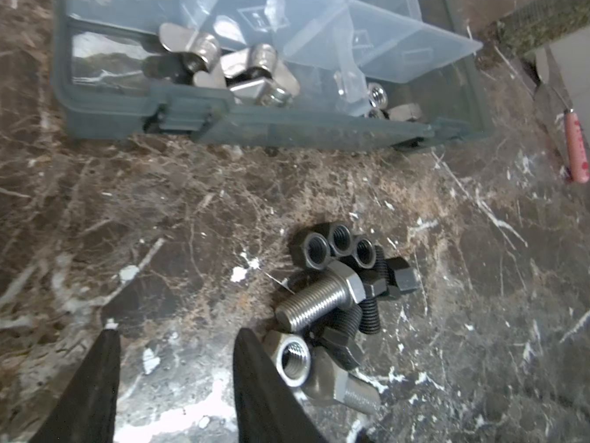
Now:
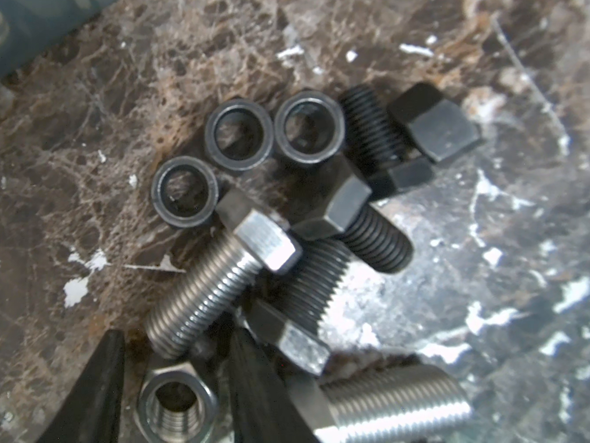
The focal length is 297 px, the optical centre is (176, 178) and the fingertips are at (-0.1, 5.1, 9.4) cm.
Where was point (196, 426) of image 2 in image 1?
[298, 375]
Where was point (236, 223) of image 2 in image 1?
[344, 276]
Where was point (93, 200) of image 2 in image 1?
[262, 230]
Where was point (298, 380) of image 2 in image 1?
[345, 367]
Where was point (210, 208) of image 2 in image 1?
[324, 264]
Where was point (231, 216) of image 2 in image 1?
[337, 272]
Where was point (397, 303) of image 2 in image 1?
[367, 353]
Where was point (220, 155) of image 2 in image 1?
[333, 243]
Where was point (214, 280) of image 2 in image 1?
[324, 299]
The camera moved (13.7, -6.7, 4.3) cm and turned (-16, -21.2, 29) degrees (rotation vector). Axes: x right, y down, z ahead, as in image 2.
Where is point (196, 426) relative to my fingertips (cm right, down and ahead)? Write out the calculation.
In image 1: (298, 375)
Lens distortion: small
With the camera's turn undone = (298, 375) rotated by (16, 21.2, -29) degrees = (512, 191)
Shift in x = 512 − 196 = 316 px
Pixels from centre = 512 − 176 = 336 px
Depth = (focal length × move right − pixels from centre × move ahead) / shift = (297 × 13.7 − 336 × 4.3) / 316 = (4068.9 − 1444.8) / 316 = 2624.1 / 316 = 8.3 cm
Right of the camera ≈ 0.6 cm
Down from the camera ≈ 6.5 cm
Offset = (right, down, depth) − fingertips = (0.6, 6.5, 8.3) − (-0.1, 5.1, 9.4) = (0.7, 1.4, -1.1) cm
Between the fingers? yes
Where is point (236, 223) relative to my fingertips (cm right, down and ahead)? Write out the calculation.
In image 1: (344, 276)
Lens distortion: small
With the camera's turn undone = (344, 276) rotated by (16, 21.2, -29) degrees = (548, 51)
Shift in x = 548 − 236 = 312 px
Pixels from centre = 548 − 176 = 372 px
Depth = (focal length × move right − pixels from centre × move ahead) / shift = (297 × 13.7 − 372 × 4.3) / 312 = (4068.9 − 1599.6) / 312 = 2469.3 / 312 = 7.9 cm
Right of the camera = (x − centre x) × depth / focal length = (236 − 176) × 7.9 / 297 = 1.6 cm
Down from the camera = (y − centre y) × depth / focal length = (223 − 178) × 7.9 / 297 = 1.2 cm
Offset = (right, down, depth) − fingertips = (1.6, 1.2, 7.9) − (-0.1, 5.1, 9.4) = (1.7, -3.9, -1.5) cm
Between the fingers? no
